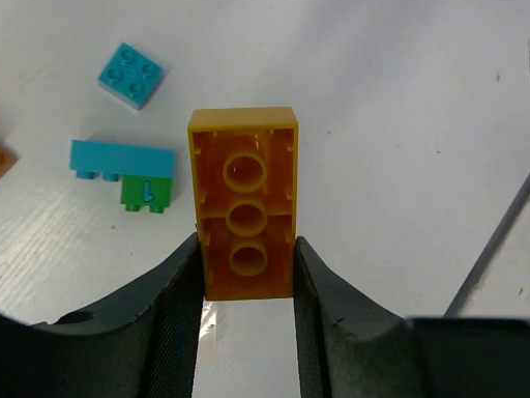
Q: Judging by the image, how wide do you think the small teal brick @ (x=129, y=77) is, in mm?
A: 34 millimeters
